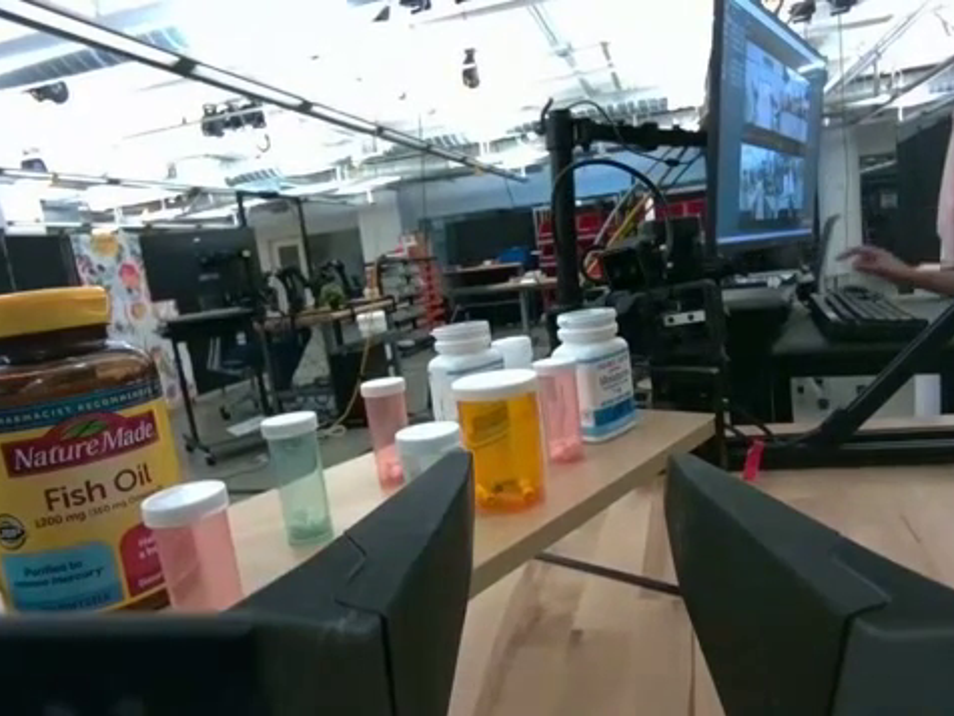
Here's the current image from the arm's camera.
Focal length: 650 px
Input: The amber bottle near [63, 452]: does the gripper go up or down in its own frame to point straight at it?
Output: Down
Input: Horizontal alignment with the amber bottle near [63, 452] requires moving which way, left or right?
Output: Left
